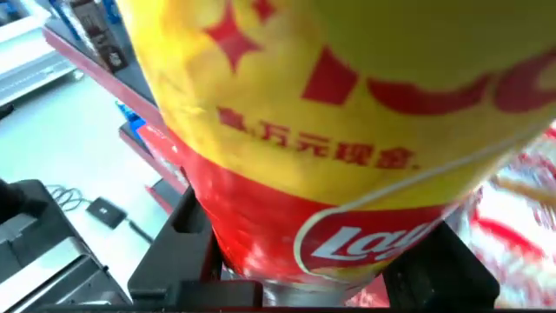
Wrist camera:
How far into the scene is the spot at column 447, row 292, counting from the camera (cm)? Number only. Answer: 6.9
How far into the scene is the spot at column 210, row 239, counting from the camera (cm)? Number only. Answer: 8.3
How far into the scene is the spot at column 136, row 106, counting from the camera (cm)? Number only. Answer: 55.4
